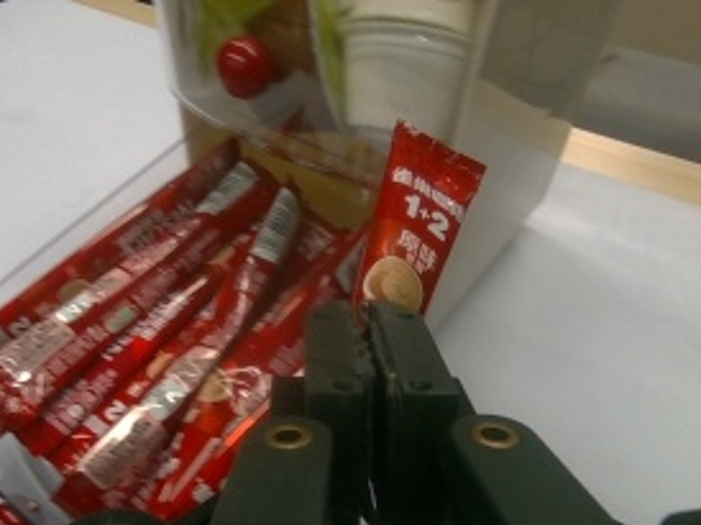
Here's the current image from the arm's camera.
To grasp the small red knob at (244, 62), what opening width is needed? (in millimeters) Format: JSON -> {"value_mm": 16}
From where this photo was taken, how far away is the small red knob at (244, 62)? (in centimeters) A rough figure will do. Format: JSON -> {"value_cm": 16}
